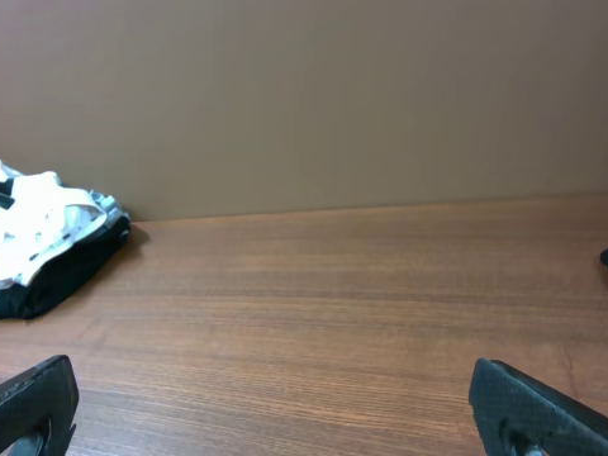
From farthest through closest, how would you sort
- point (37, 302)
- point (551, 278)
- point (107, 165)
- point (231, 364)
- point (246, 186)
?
point (107, 165), point (246, 186), point (37, 302), point (551, 278), point (231, 364)

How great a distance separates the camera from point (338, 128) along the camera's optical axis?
59.0cm

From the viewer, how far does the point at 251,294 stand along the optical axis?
18.83 inches

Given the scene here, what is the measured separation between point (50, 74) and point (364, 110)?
0.527 m

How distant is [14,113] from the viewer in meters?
0.722

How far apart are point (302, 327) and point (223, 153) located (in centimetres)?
35.4

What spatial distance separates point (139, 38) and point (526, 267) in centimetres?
59.4

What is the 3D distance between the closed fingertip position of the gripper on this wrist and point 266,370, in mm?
286

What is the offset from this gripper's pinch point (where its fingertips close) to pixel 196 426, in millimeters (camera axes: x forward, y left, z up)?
(226, 80, -123)

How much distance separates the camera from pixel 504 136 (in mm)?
543

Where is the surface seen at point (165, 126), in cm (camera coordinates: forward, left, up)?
(65.8, 22.7, 16.7)

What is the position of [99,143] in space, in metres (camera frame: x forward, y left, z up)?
(0.709, 0.364, 0.150)

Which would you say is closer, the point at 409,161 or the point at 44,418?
the point at 44,418

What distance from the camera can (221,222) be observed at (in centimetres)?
69.3

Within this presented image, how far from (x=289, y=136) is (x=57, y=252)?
364mm

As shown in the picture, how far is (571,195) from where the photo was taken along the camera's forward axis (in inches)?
21.85

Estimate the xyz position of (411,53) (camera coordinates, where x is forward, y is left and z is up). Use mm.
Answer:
(521, -134, 219)

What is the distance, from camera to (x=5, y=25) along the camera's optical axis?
0.638 meters

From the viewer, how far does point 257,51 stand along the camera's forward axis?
1.850 ft

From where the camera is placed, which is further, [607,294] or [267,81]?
[267,81]

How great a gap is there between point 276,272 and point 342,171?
20.2 cm

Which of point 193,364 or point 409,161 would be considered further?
point 409,161

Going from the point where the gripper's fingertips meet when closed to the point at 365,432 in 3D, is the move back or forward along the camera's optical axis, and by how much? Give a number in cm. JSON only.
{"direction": "forward", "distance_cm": 19.9}

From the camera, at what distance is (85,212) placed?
1.936ft

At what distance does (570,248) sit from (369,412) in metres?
0.299

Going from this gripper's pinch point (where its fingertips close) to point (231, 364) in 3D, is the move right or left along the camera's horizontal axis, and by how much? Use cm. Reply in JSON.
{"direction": "left", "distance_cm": 6.3}

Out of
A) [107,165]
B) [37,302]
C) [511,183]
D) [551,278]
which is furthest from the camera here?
[107,165]
